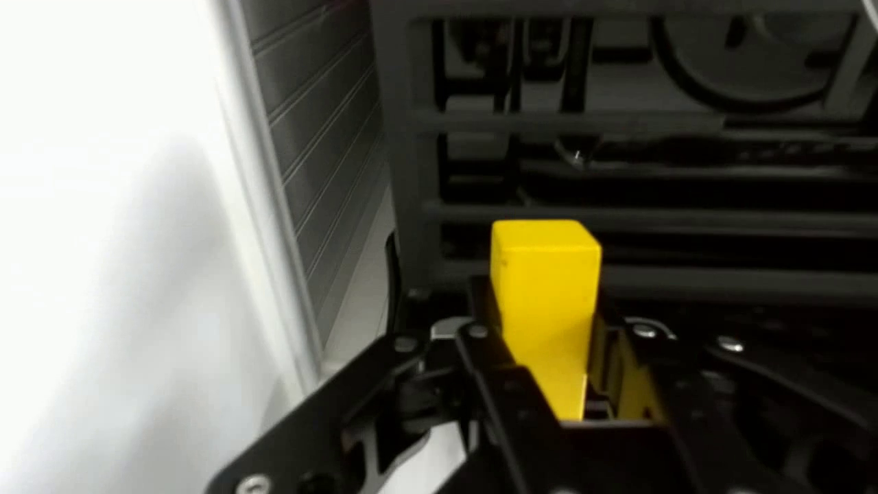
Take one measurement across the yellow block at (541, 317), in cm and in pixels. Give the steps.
True span ~ 2.6 cm
Edges: (501, 315), (591, 321)
Span in the image = sqrt((591 - 501)**2 + (321 - 315)**2) = 90 px
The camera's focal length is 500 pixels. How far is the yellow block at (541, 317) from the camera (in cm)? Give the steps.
Distance = focal length * true span / span in the image = 500 * 2.6 / 90 = 14.4 cm
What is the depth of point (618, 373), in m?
0.131
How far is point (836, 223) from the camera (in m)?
0.256
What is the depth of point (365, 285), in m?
0.490
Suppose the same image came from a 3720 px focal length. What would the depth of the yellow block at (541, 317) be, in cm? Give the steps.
Distance = focal length * true span / span in the image = 3720 * 2.6 / 90 = 107.5 cm
